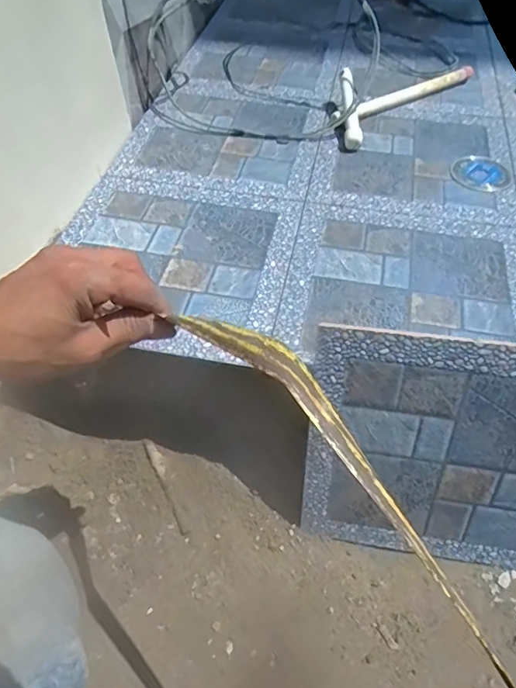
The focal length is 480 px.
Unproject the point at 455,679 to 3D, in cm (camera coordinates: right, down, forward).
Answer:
(21.4, 36.6, 50.0)

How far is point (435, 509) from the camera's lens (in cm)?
54.0

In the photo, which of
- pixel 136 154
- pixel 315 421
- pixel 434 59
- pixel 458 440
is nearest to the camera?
pixel 315 421

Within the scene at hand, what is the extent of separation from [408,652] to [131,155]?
76.0cm

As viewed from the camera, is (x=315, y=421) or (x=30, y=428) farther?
(x=30, y=428)

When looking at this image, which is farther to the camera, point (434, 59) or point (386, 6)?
point (386, 6)

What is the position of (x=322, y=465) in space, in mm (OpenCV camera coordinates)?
(74, 140, 545)

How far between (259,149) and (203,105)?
174 millimetres

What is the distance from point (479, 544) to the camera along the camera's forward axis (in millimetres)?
548

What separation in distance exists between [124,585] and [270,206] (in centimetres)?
51.9

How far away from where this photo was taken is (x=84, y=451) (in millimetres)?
648

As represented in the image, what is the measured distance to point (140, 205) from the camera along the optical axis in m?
0.683

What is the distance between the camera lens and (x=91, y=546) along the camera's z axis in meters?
0.584

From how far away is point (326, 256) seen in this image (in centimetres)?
61.6

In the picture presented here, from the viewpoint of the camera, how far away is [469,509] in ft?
1.732

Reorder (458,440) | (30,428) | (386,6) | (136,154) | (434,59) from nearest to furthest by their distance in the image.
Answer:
(458,440)
(30,428)
(136,154)
(434,59)
(386,6)

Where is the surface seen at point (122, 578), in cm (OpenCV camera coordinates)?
(-16.0, 27.8, 56.2)

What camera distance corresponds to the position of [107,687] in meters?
0.500

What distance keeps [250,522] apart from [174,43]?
87.3 centimetres

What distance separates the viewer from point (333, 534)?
58.8 centimetres

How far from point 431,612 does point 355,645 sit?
0.324ft

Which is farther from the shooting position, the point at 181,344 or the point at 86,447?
the point at 86,447

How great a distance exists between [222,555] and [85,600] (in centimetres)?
16.4
